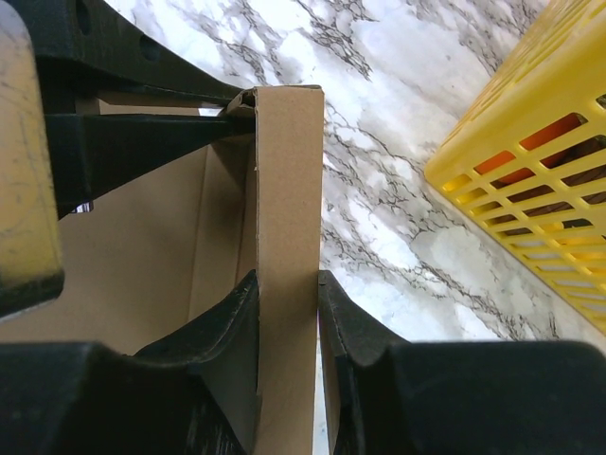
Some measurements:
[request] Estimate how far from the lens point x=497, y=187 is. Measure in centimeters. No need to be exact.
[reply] 24
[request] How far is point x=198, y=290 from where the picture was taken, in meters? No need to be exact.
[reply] 0.25
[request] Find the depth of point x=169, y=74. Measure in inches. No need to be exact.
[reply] 5
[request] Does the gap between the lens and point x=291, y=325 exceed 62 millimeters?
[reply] Yes.
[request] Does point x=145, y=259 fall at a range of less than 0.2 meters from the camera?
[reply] No.
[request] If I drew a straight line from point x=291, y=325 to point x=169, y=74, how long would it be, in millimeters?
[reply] 99
